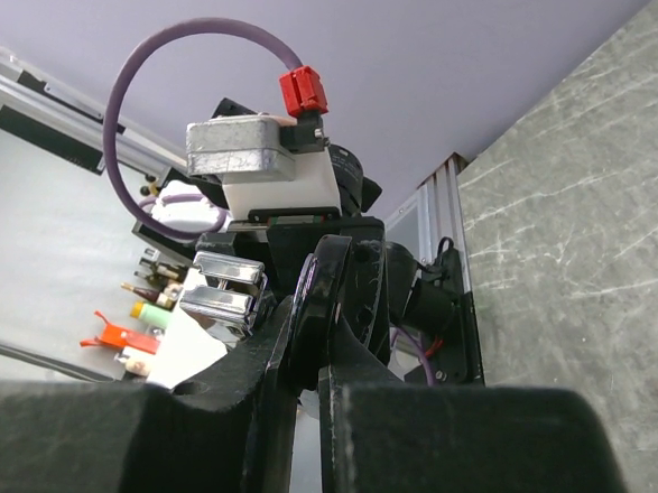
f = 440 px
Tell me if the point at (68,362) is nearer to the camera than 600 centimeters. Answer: yes
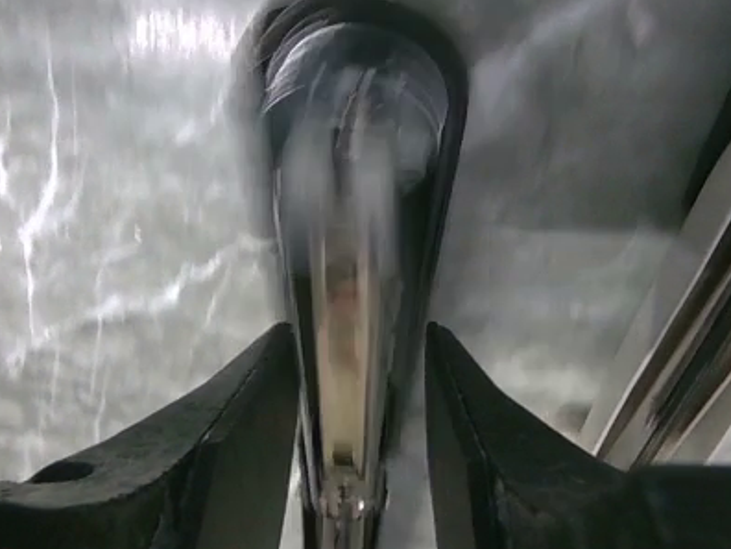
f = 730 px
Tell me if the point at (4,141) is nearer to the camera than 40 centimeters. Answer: yes
